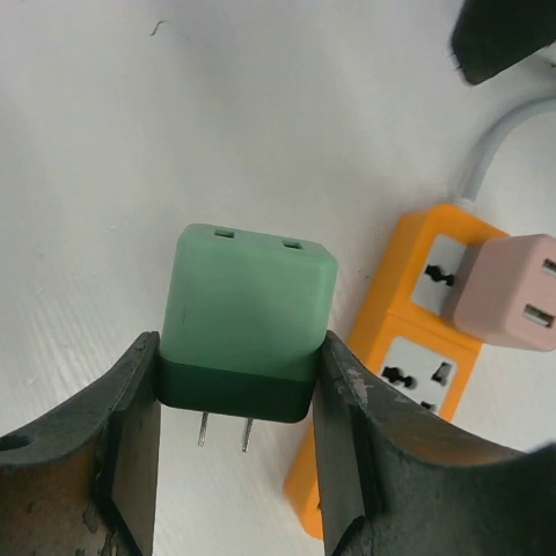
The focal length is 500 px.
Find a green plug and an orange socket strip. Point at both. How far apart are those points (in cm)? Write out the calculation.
Green plug: at (251, 289), depth ≈ 12.0 cm
Orange socket strip: at (397, 317), depth ≈ 21.9 cm
Offset in the image plane ≈ 6.6 cm
Depth offset = 21.9 - 12.0 = 9.9 cm
Straight-line distance = √(offset in the image plane² + depth offset²) = √(6.6² + 9.9²) = 11.9 cm
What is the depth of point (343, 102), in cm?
24.8
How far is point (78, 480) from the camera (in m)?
0.063
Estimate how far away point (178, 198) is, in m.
0.236
